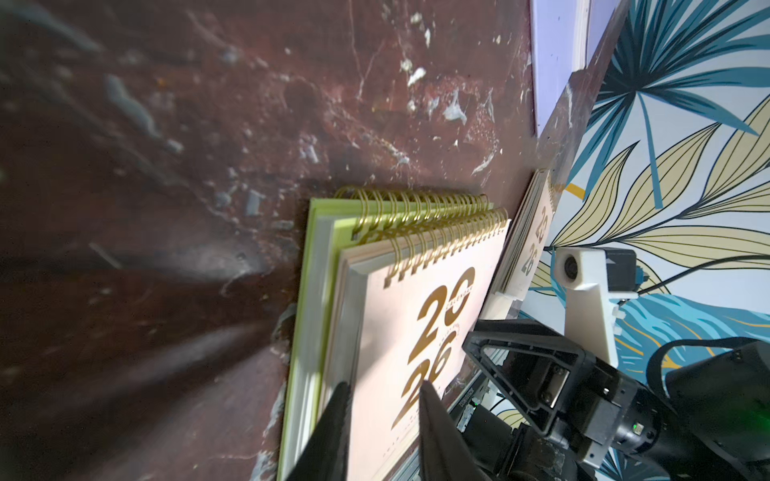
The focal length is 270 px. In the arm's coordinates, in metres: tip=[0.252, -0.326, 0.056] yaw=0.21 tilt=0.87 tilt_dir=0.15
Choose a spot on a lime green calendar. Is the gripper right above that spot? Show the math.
Lime green calendar: pixel (300, 333)
Spot straight below the gripper: (367, 376)
Offset right in the picture ≈ -0.010 m
Offset up in the picture ≈ 0.011 m
Picture right, in the arm's axes = (cos(yaw), sin(yaw)) = (cos(0.21), sin(0.21)) = (0.978, 0.208)
Picture up, in the arm's axes = (-sin(yaw), cos(yaw)) = (-0.208, 0.978)
Move = offset right * picture right + offset up * picture up = -0.010 * (0.978, 0.208) + 0.011 * (-0.208, 0.978) = (-0.012, 0.009) m
New position = tip + move = (0.252, -0.326) + (-0.012, 0.009) = (0.240, -0.317) m
Distance to move = sqrt((-0.012)^2 + 0.009^2) = 0.015 m
Lined up (within 0.02 m)? 0.015 < 0.02, so yes
